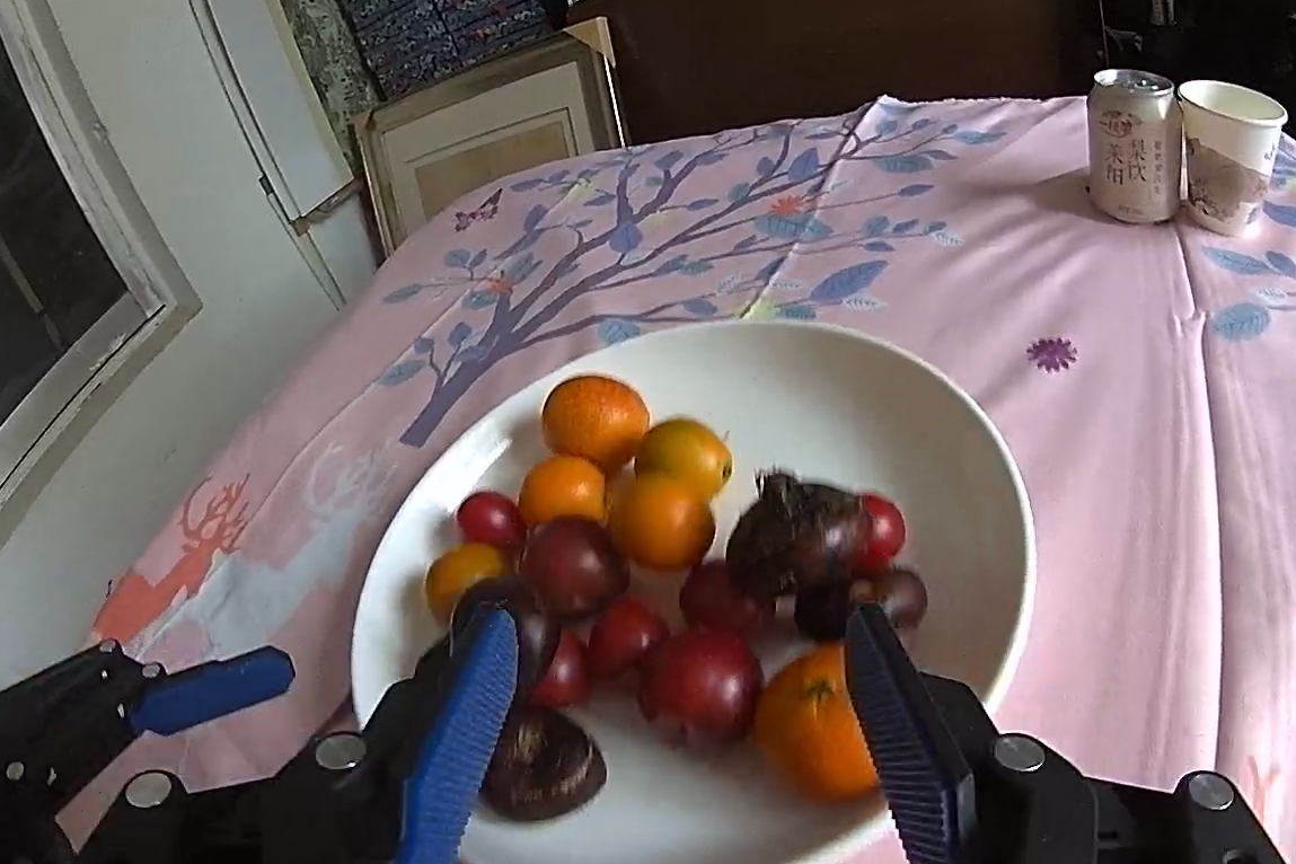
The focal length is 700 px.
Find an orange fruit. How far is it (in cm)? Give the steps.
Position in the image: (598, 419)
Edge pixels: (580, 455), (611, 378)
Size in the image = √((611 − 580)² + (455 − 378)²) = 83 px
Real size ≈ 3.6 cm
Depth = focal length × real size ÷ size in the image = 700 × 3.6 ÷ 83 = 30.4 cm
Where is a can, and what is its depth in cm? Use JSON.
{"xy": [1137, 143], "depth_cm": 32.5}
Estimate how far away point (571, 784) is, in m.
0.19
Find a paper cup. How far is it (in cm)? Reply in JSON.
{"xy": [1231, 123], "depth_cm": 27.3}
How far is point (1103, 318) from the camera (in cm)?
30.8
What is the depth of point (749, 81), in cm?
112.0
